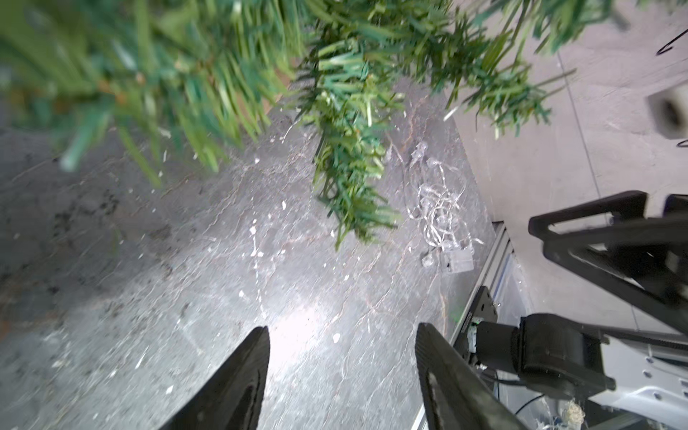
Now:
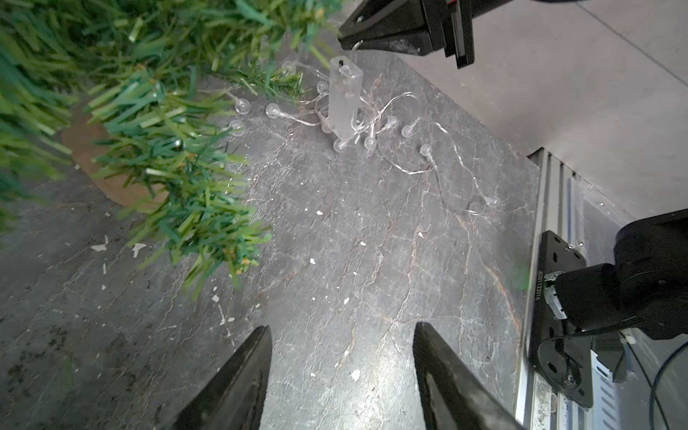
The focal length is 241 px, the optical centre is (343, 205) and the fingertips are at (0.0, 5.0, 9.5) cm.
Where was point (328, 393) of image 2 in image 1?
[314, 344]
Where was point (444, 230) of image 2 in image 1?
[425, 253]
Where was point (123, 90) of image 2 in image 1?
[341, 52]
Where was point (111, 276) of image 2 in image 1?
[169, 166]
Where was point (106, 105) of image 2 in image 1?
[327, 57]
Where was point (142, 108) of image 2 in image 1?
[349, 78]
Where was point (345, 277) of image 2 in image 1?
[351, 258]
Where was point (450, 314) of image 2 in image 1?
[408, 319]
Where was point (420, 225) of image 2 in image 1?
[412, 241]
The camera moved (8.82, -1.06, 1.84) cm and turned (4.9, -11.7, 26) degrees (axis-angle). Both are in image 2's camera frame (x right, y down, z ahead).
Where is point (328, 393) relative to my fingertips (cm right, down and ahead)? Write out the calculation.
In image 1: (314, 344)
Lens distortion: small
Corrected for the turn = (314, 344) rotated by (-4.9, 11.7, -26) degrees = (436, 363)
Shift in x = 436 - 328 = 108 px
Pixels from centre = 436 - 343 = 93 px
Depth = (focal length · move right - pixels from centre · move ahead) / shift = (241 · 8.82 - 93 · 1.84) / 108 = (2125.62 - 171.12) / 108 = 1954.5 / 108 = 18.1 cm
Right of the camera ≈ -1.1 cm
Down from the camera ≈ 13.3 cm
From the fingertips = (right, down, depth) - fingertips = (-1.1, 13.3, 18.1) - (0.0, 5.0, 9.5) = (-1.1, 8.3, 8.6) cm
Between the fingers? no
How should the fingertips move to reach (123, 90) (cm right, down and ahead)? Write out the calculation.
In image 1: (341, 52)
Lens distortion: small
Corrected for the turn = (341, 52) rotated by (-4.9, 11.7, -26) degrees = (329, 85)
Shift in x = 329 - 123 = 206 px
Pixels from centre = 329 - 343 = -14 px
Depth = (focal length · move right - pixels from centre · move ahead) / shift = (241 · 8.82 - (-14) · 1.84) / 206 = (2125.62 - (-25.76)) / 206 = 2151.38 / 206 = 10.4 cm
Right of the camera ≈ -9.5 cm
Down from the camera ≈ -4.7 cm
From the fingertips = (right, down, depth) - fingertips = (-9.5, -4.7, 10.4) - (0.0, 5.0, 9.5) = (-9.5, -9.7, 0.9) cm
Between the fingers? no
